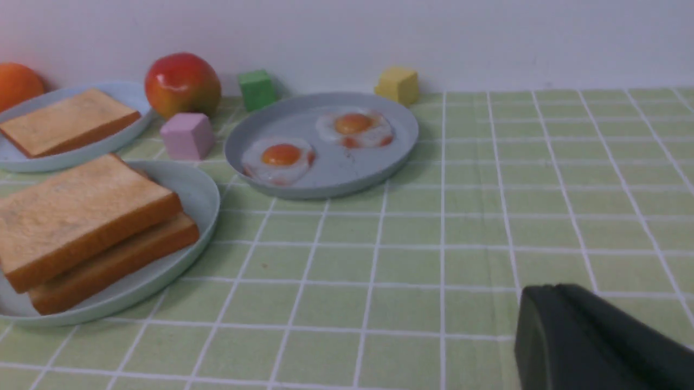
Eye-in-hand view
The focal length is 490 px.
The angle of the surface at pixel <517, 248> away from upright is 90°.
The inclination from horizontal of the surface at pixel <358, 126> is 6°.
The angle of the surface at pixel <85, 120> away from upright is 89°.
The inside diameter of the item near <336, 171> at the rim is 18 centimetres.
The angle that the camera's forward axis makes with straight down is 55°.
